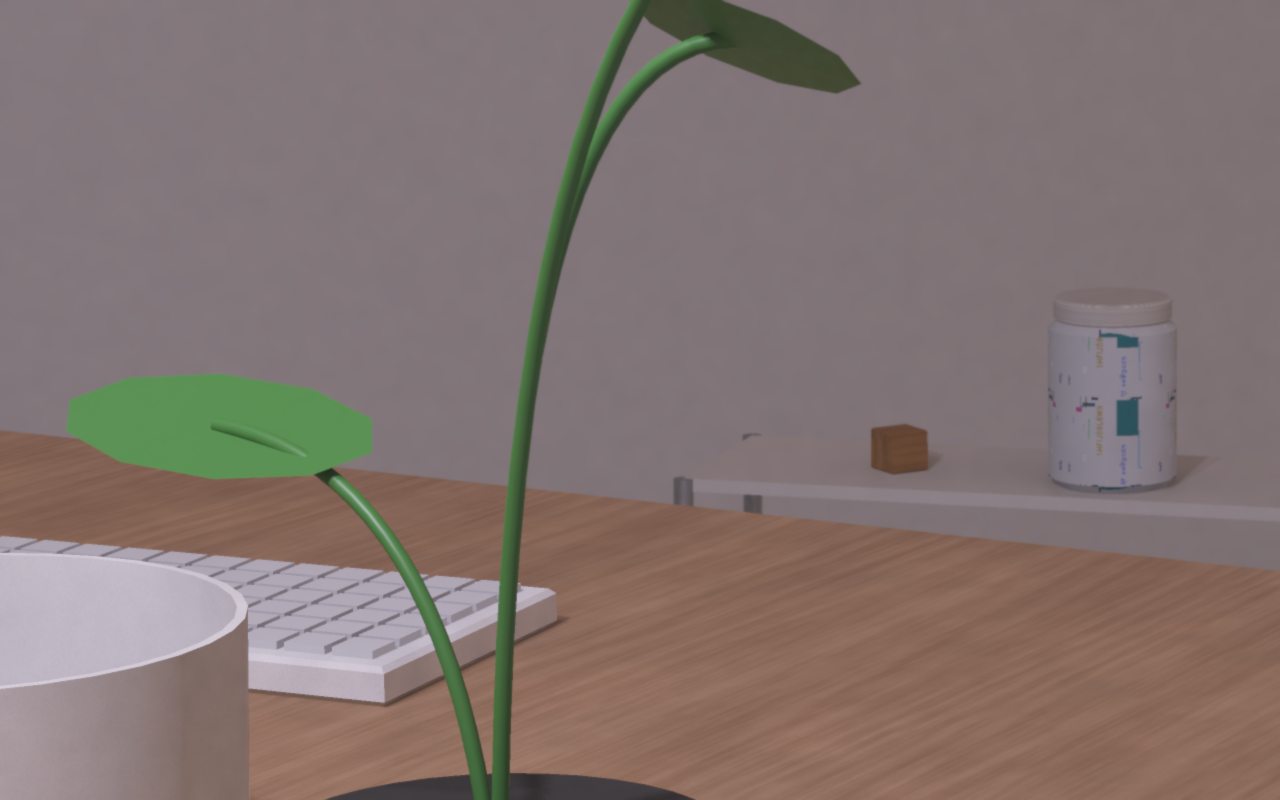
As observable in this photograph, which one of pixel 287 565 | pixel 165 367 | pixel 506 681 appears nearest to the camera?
pixel 506 681

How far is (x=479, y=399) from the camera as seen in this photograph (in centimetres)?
475.9

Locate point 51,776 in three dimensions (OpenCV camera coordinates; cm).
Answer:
(-15.4, 9.9, 115.1)

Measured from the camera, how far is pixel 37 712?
114.5 centimetres

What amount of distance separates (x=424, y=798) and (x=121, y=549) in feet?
2.167

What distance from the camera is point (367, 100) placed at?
4.646 meters

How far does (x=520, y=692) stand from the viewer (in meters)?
1.512

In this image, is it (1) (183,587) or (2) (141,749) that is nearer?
(2) (141,749)

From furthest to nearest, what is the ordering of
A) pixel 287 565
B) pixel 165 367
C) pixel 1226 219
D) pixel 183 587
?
pixel 1226 219
pixel 165 367
pixel 287 565
pixel 183 587

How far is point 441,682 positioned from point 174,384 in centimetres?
47.0

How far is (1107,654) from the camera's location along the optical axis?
1.550 meters

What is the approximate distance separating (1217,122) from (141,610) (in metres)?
3.947

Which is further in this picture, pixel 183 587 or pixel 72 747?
pixel 183 587

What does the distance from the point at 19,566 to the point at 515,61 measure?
344.1cm

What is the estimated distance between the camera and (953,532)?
5.054 metres

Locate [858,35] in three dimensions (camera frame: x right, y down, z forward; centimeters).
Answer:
(24.3, -40.6, 489.7)

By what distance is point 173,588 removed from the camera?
50.23 inches

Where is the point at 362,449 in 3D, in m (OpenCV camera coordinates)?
(-0.065, 0.012, 1.022)

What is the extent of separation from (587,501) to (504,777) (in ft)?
2.727

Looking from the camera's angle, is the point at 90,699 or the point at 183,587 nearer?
the point at 90,699

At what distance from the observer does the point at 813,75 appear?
36.71 inches

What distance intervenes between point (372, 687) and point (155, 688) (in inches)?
12.97

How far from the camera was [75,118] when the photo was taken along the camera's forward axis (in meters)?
4.504
